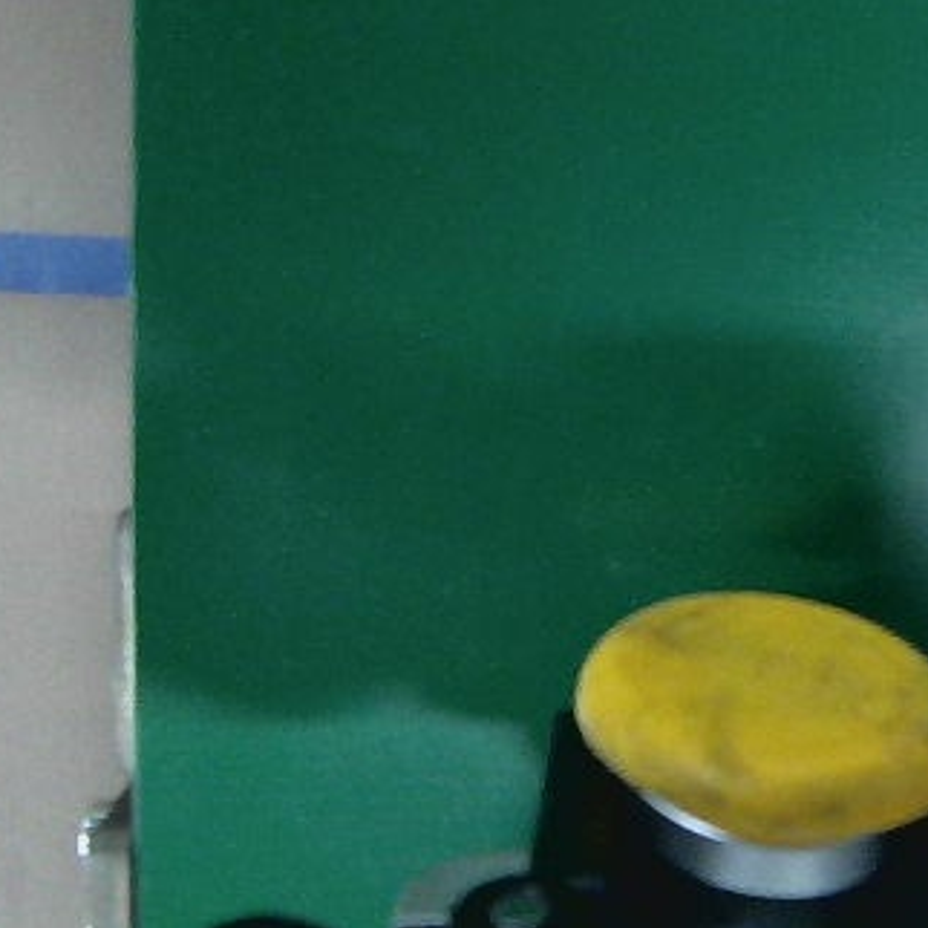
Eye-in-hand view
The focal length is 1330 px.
**Question:** Work out where to send the fingers, relative to themselves, to reach the yellow-capped button. Report lengths in centimeters.
**Answer:** Right: 0.1 centimeters, up: 1.8 centimeters, back: 2.5 centimeters

